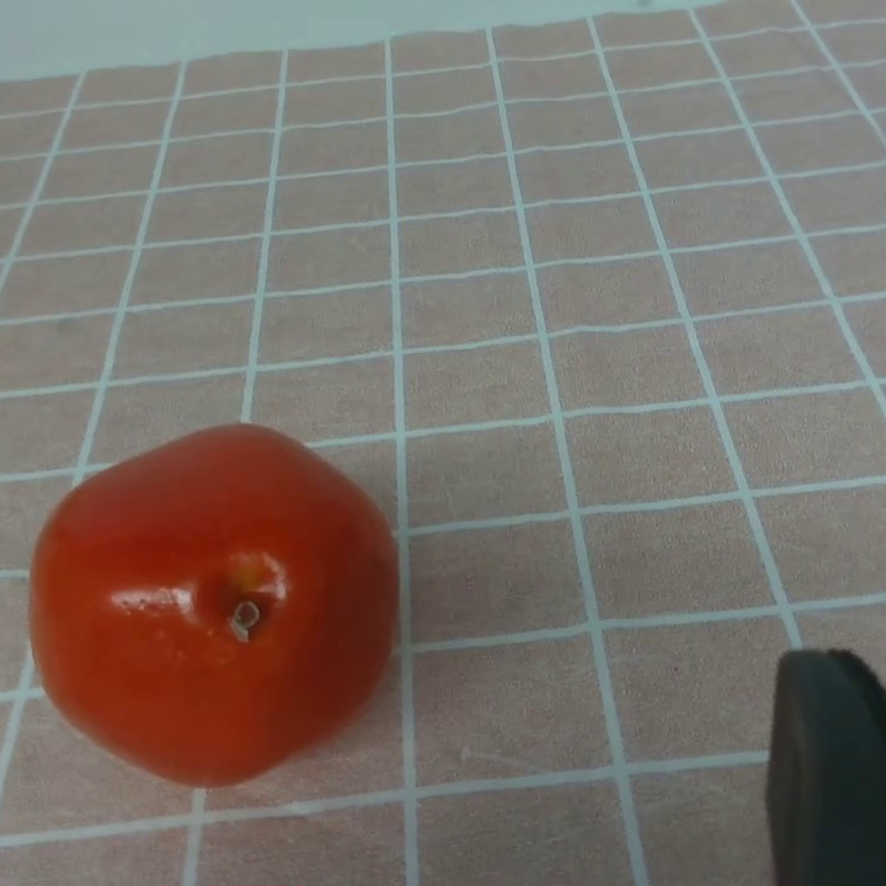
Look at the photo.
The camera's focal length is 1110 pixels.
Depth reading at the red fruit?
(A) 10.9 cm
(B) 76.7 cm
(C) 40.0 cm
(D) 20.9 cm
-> (D) 20.9 cm
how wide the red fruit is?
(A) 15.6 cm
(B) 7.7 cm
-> (B) 7.7 cm
